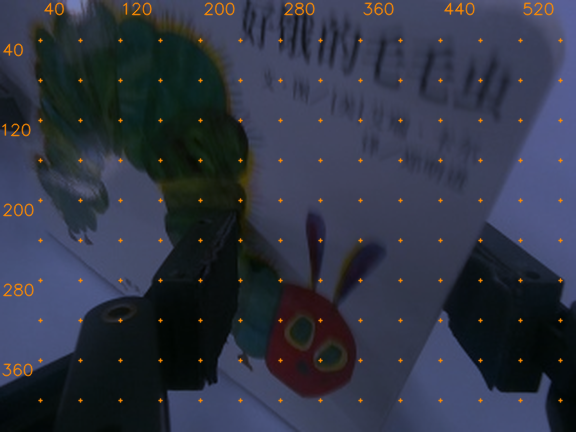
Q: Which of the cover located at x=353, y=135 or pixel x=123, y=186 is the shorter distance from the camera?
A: the cover located at x=353, y=135
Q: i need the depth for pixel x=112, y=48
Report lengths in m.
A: 0.097 meters
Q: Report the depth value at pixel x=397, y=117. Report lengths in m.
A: 0.062 meters
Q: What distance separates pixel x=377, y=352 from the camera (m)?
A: 0.082 meters
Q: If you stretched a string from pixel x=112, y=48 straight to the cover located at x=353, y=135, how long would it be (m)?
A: 0.068 meters
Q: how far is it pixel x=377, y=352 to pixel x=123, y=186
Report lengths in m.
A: 0.094 meters
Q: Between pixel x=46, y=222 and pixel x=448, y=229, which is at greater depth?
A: pixel x=46, y=222
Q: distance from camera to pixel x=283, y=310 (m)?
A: 0.094 meters
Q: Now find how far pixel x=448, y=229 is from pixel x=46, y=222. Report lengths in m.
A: 0.199 meters
